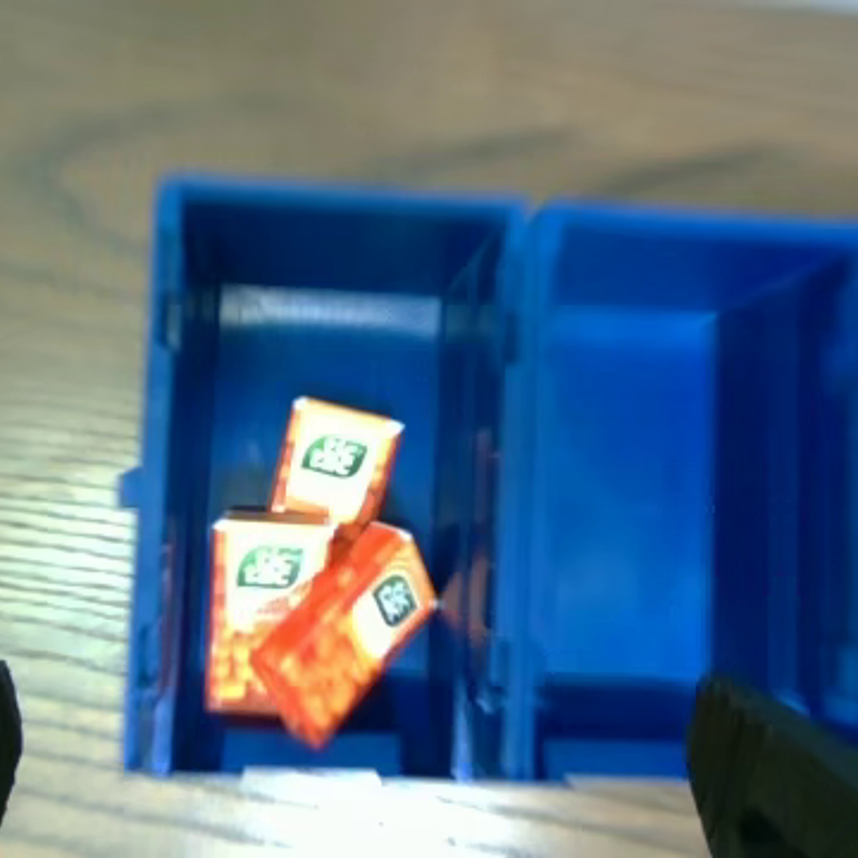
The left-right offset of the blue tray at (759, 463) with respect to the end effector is 0.13 m right.
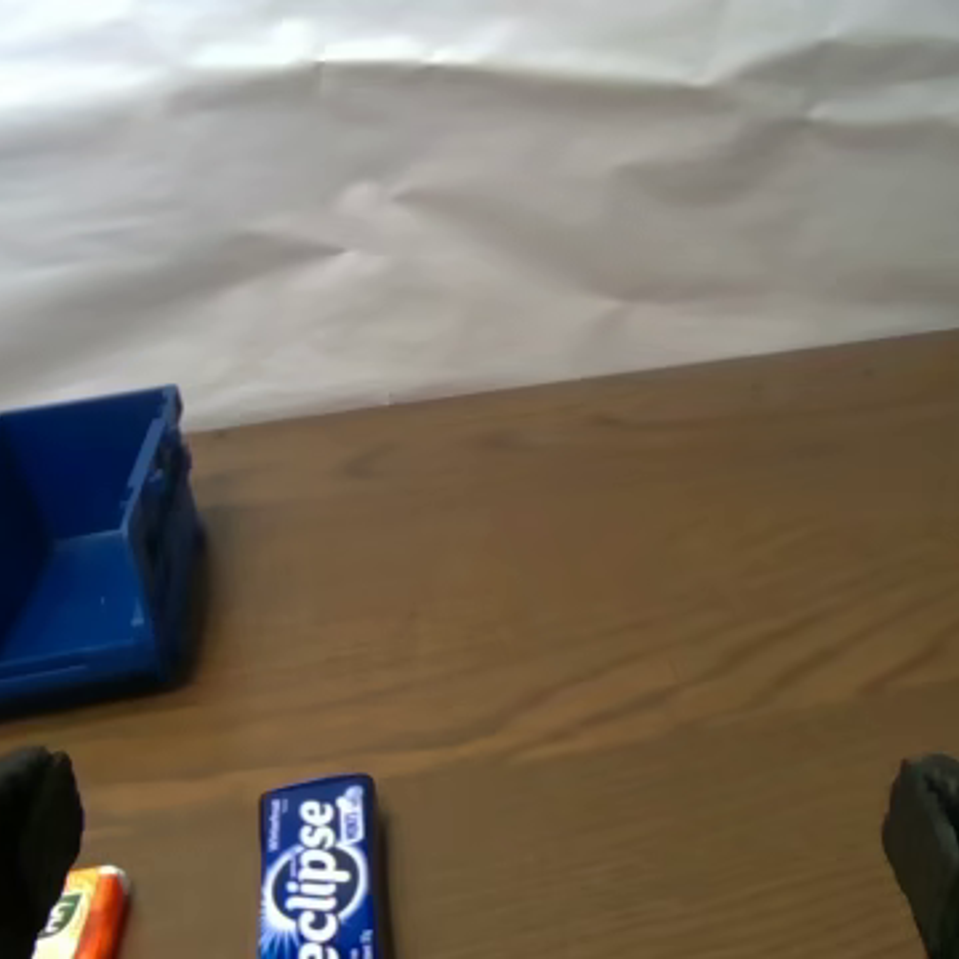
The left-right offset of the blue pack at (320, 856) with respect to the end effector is 0.06 m left.
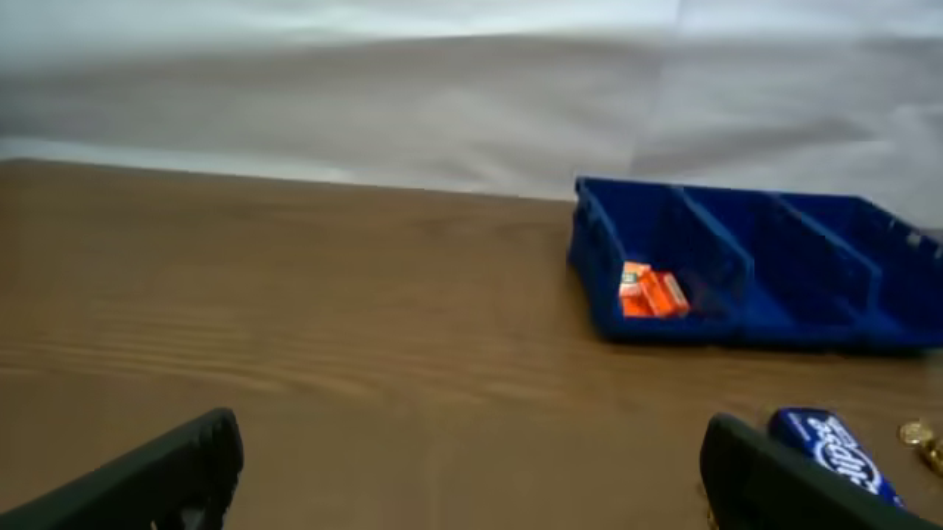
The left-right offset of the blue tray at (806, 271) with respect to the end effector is 0.28 m right.
